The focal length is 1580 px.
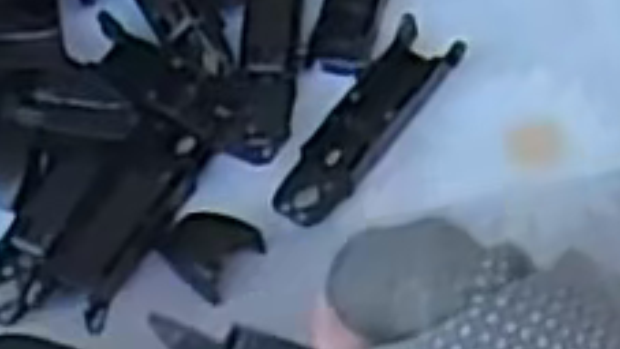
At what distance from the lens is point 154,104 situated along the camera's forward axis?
39.0 centimetres

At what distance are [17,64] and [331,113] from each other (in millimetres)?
79

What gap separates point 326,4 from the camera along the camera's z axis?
16.26 inches

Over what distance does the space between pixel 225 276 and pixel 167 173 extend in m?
0.031

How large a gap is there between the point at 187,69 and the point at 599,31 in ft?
0.356

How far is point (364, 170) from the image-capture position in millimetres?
388

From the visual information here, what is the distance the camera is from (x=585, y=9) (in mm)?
417

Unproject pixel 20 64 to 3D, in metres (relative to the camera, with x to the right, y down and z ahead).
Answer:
(-0.072, -0.027, 0.395)

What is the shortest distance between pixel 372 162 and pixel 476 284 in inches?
4.89

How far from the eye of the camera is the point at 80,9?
41.8cm

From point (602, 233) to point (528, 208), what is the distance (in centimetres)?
1.9

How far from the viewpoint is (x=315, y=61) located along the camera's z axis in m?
0.403

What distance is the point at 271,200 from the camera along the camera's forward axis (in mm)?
382

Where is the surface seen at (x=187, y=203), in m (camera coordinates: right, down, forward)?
(-0.030, 0.007, 0.386)

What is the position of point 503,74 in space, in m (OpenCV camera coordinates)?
(0.050, -0.026, 0.404)

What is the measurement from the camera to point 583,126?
0.395m

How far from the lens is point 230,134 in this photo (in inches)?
15.24
